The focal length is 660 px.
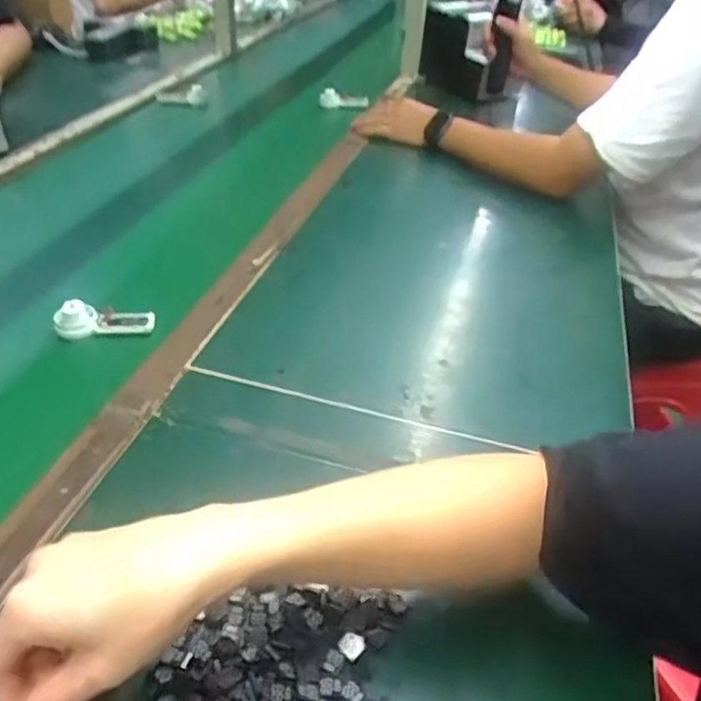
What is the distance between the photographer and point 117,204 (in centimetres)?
109.7

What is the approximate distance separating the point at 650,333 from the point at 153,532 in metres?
0.913

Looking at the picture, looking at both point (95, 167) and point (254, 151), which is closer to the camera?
point (95, 167)

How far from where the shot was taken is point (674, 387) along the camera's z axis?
1171mm

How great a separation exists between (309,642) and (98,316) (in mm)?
391

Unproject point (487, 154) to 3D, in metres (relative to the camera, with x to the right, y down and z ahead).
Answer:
(0.200, -0.285, 0.962)

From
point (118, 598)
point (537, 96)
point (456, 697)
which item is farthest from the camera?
point (537, 96)

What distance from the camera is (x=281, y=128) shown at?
3.917 ft

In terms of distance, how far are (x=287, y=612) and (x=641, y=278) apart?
0.859 meters

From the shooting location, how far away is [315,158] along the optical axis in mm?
1177

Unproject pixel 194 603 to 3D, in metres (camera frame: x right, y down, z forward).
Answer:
(-0.074, 0.120, 0.312)

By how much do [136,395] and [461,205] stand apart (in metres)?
0.525

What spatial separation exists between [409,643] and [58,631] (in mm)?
209

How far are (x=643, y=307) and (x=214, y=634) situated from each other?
0.876 metres

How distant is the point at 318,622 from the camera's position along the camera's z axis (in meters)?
0.404

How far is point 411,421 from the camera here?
1.878 ft

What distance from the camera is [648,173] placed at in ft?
2.892

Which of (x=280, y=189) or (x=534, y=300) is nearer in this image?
(x=534, y=300)

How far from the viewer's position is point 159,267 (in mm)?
1146

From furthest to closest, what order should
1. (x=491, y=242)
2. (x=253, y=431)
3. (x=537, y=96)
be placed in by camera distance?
(x=537, y=96)
(x=491, y=242)
(x=253, y=431)

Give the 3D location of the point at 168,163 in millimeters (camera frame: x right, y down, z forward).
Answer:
(-325, -332, 1174)

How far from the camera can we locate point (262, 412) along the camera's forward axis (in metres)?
0.557

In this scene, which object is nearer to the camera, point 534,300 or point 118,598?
point 118,598
